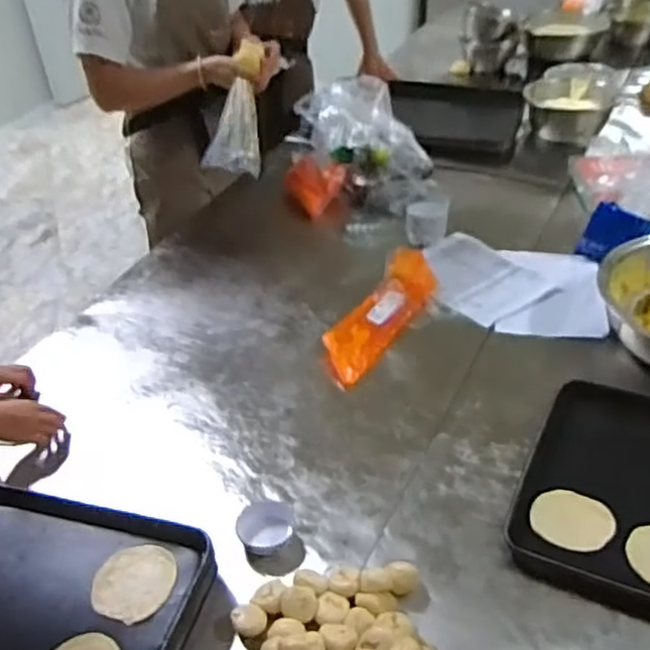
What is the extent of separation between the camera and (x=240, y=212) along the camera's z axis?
1.837 metres

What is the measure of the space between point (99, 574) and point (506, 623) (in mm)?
537

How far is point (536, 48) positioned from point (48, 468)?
6.604 ft

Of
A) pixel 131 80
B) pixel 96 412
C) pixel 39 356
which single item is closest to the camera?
pixel 96 412

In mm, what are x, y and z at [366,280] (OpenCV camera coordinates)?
(91, -85, 1577)

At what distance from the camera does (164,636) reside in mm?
782

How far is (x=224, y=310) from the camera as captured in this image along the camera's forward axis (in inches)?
54.94

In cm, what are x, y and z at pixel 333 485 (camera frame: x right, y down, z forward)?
(1.3, 24.7, 103.3)

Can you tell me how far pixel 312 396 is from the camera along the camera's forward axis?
1189 millimetres

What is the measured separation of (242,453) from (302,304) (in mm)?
395

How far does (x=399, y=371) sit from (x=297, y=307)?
10.27 inches

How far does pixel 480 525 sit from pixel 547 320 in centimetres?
51.0

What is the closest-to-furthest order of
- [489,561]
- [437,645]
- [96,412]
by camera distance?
1. [437,645]
2. [489,561]
3. [96,412]

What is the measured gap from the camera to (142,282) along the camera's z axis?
58.18 inches

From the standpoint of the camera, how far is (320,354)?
4.174 feet

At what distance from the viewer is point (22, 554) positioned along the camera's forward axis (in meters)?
0.913

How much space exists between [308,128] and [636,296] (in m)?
0.978

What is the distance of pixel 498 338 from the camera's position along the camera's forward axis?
4.275 ft

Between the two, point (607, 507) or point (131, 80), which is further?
point (131, 80)

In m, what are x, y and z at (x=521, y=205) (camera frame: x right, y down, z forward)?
(0.445, -0.255, 1.659)

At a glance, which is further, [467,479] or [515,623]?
[467,479]

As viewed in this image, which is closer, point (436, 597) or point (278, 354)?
point (436, 597)

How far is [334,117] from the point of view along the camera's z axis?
1736mm
